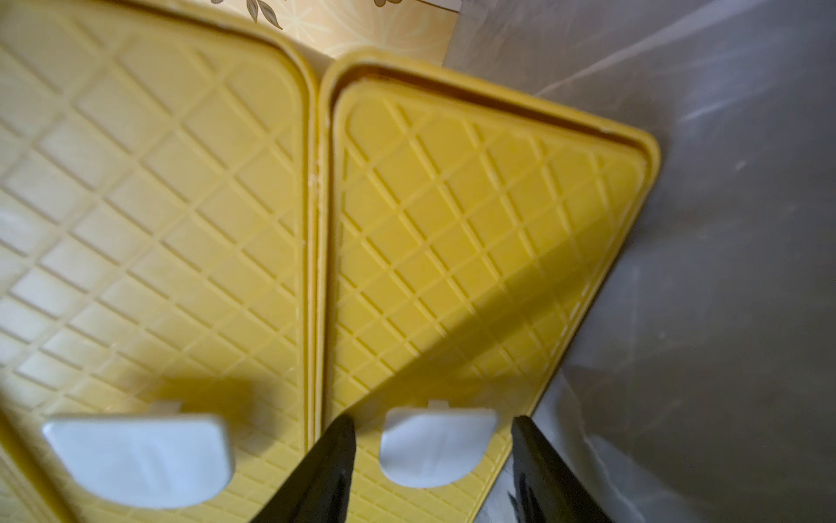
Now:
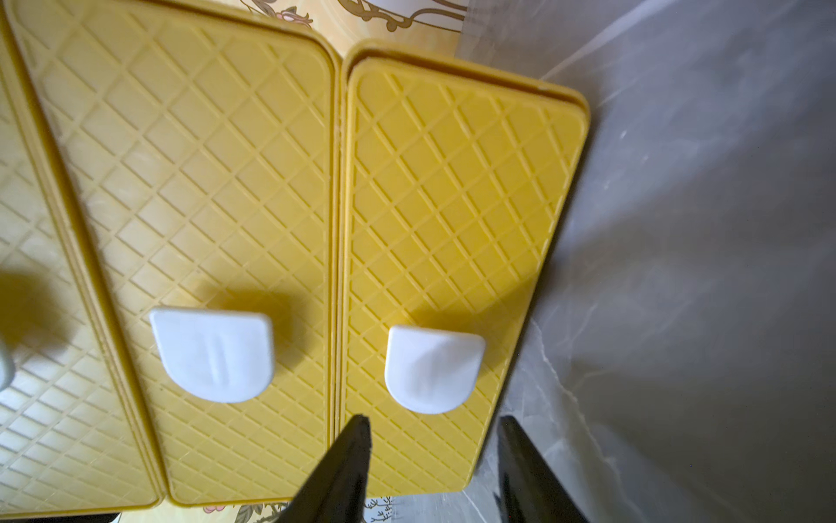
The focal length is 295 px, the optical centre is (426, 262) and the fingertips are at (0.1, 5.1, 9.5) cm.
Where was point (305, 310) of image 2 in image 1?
[273, 395]
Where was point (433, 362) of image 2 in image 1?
[437, 441]
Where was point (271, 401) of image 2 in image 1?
[234, 486]
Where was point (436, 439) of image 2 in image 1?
[442, 505]
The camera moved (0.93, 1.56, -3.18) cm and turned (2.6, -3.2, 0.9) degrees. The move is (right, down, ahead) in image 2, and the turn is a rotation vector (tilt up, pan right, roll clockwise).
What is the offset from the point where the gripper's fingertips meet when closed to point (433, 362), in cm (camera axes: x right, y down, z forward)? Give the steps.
In image 1: (437, 441)
Lens distortion: small
Corrected for the turn = (437, 441) rotated by (-2.6, 3.2, -0.9) degrees = (457, 460)
Parallax in y = 460 - 362 = 98 px
Pixels from centre = 460 - 262 = 198 px
Depth = (focal length * move down - pixels from centre * move ahead) / parallax = (295 * 1.56 - 198 * (-3.18)) / 98 = (460.2 - (-629.64)) / 98 = 1089.84 / 98 = 11.1 cm
Right of the camera ≈ 0.3 cm
Down from the camera ≈ 3.5 cm
From the fingertips = (right, down, depth) - fingertips = (0.3, 3.5, 11.1) - (0.1, 5.1, 9.5) = (0.2, -1.6, 1.6) cm
Between the fingers? no
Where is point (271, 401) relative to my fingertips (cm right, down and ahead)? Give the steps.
In image 1: (234, 486)
Lens distortion: small
Corrected for the turn = (234, 486) rotated by (-2.6, 3.2, -0.9) degrees = (254, 503)
Parallax in y = 503 - 401 = 102 px
Pixels from centre = 503 - 262 = 241 px
Depth = (focal length * move down - pixels from centre * move ahead) / parallax = (295 * 1.56 - 241 * (-3.18)) / 102 = (460.2 - (-766.38)) / 102 = 1226.58 / 102 = 12.0 cm
Right of the camera ≈ -6.3 cm
Down from the camera ≈ 5.3 cm
From the fingertips = (right, down, depth) - fingertips = (-6.3, 5.3, 12.0) - (0.1, 5.1, 9.5) = (-6.4, 0.2, 2.5) cm
Between the fingers? no
